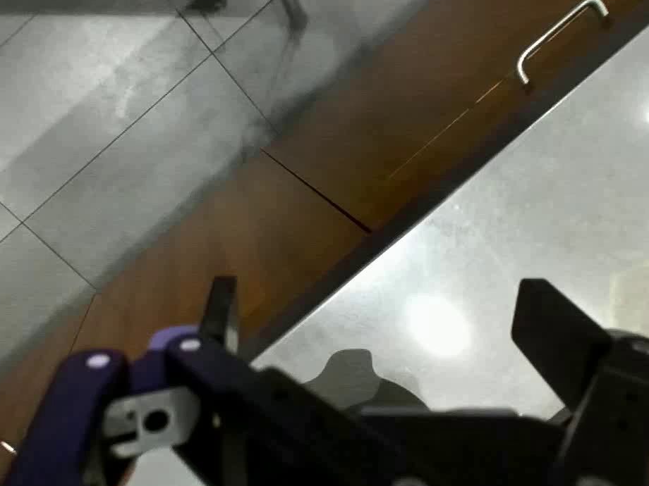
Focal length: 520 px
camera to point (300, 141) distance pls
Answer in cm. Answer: 105.6 cm
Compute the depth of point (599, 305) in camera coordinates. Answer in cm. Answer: 49.0 cm
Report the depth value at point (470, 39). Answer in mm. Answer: 799 mm
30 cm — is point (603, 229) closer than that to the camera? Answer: No
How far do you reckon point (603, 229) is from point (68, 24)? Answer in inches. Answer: 47.0 in
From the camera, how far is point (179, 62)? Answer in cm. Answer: 125.7 cm
